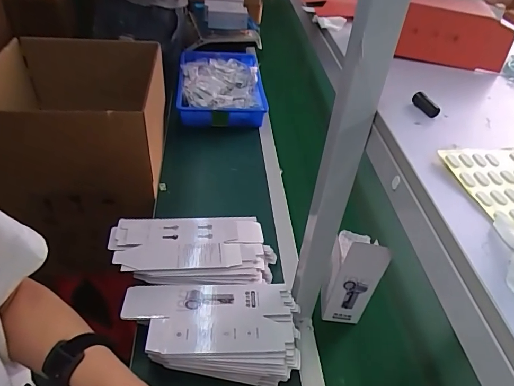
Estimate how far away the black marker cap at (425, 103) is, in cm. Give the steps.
Edge pixels: (414, 94), (437, 115)
Real span ≈ 3.9 cm
Apparent span = √((437 - 414)² + (115 - 94)²) = 31 px
Focal length ≈ 390 px
Distance from the camera = focal length · real span / apparent span = 390 · 3.9 / 31 = 49.1 cm
